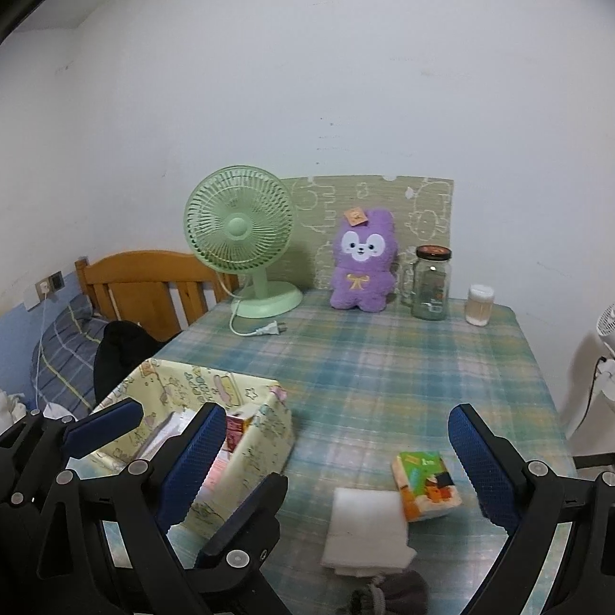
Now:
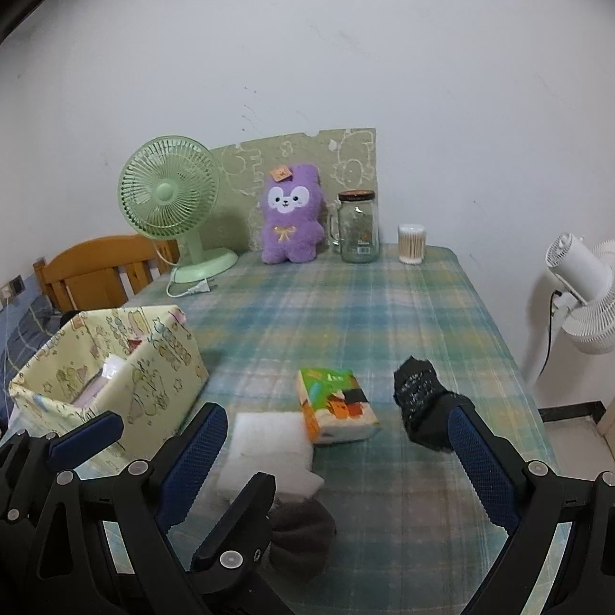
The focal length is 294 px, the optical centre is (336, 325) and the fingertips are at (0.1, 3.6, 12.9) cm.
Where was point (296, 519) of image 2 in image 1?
[401, 589]
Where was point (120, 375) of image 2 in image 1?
[233, 466]
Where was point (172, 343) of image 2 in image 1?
[274, 422]
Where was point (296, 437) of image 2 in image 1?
[394, 516]
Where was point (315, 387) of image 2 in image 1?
[414, 473]
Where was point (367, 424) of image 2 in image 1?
[455, 506]
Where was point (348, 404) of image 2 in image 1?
[440, 487]
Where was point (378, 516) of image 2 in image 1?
[456, 579]
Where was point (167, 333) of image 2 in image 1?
[270, 414]
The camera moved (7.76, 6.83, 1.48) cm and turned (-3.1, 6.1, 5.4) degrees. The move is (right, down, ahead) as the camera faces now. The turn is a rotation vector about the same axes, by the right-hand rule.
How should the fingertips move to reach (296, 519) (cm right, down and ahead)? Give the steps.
Same point in image 1: (401, 589)
Lens distortion: too large to triangulate
Depth by eye ~ 15.1 cm
Right of the camera ~ -2.5 cm
Down from the camera ~ 12.0 cm
From the fingertips = (right, down, depth) - fingertips = (-2.5, 12.0, 15.1) - (0.1, 3.6, 12.9) = (-2.6, 8.4, 2.2) cm
Between the fingers? no
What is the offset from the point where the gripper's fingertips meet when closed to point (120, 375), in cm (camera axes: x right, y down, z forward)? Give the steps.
Same point in image 1: (233, 466)
Lens distortion: too large to triangulate
Depth by eye ~ 18.0 cm
Right of the camera ~ -16.9 cm
Down from the camera ~ 3.9 cm
From the fingertips = (right, down, depth) - fingertips = (-16.9, 3.9, 18.0) - (0.1, 3.6, 12.9) = (-17.0, 0.3, 5.1) cm
Between the fingers? no
